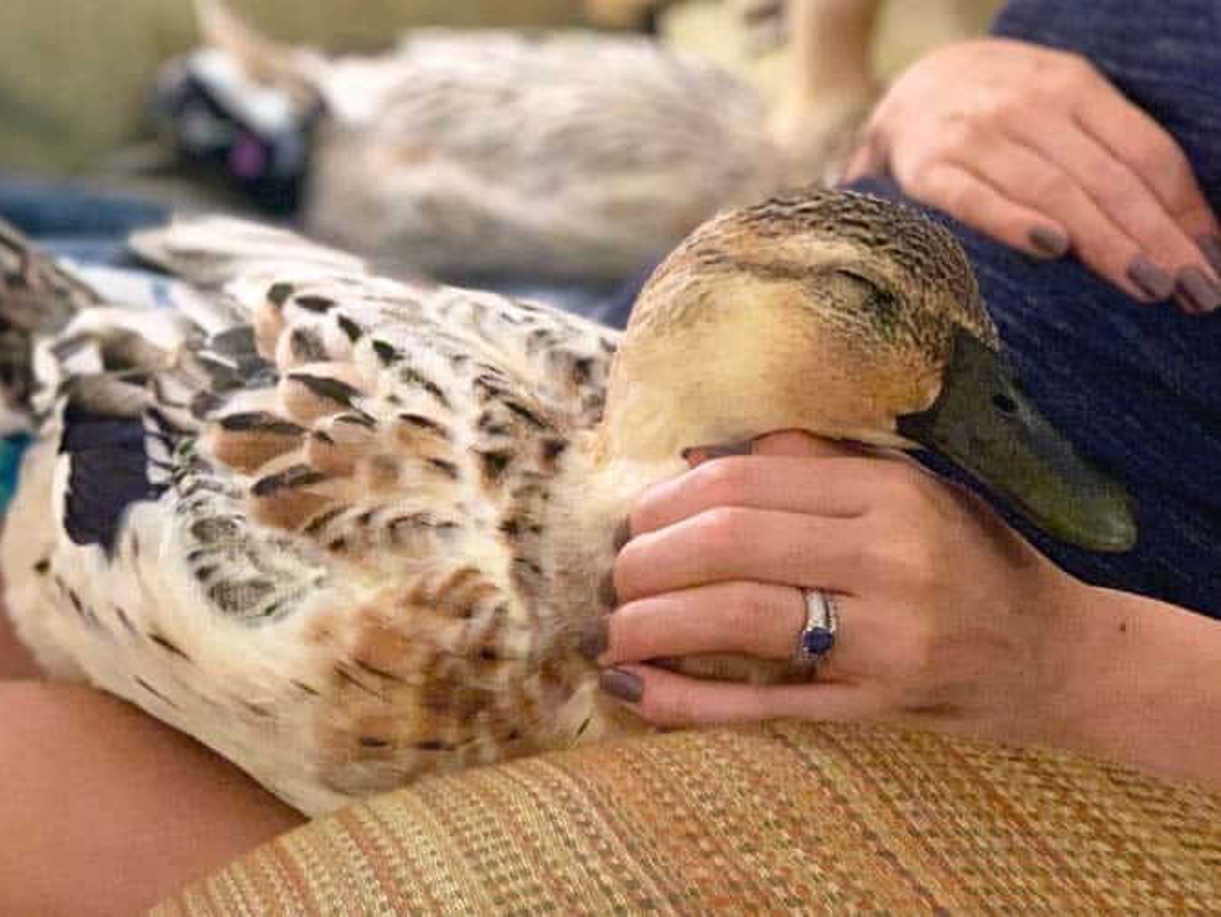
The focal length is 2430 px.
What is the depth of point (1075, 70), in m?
0.796
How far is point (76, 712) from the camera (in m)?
0.724
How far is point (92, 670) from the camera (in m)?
0.735
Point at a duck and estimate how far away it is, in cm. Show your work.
Location: (437, 464)
Endpoints: (6, 529), (1014, 382)
Size in pixels = sqrt((1014 - 6)^2 + (529 - 382)^2) = 1019 px
Physical size ≈ 28.0 cm
Distance from the camera = focal length * physical size / size in pixels = 2430 * 28.0 / 1019 = 66.8 cm
